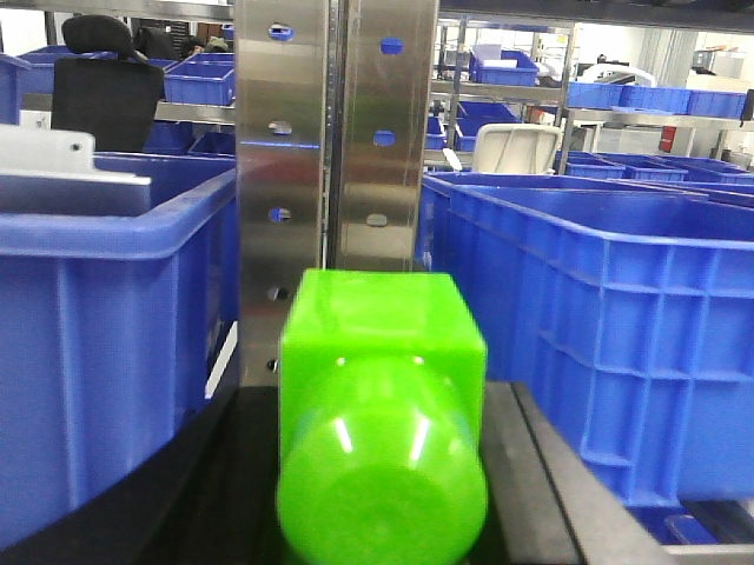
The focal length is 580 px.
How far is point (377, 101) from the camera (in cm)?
31.8
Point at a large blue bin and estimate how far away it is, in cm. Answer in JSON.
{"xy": [610, 300], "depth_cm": 32.7}
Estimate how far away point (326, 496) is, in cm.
7.6
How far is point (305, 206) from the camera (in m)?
0.328
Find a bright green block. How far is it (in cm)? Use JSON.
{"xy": [383, 487], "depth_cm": 7.6}
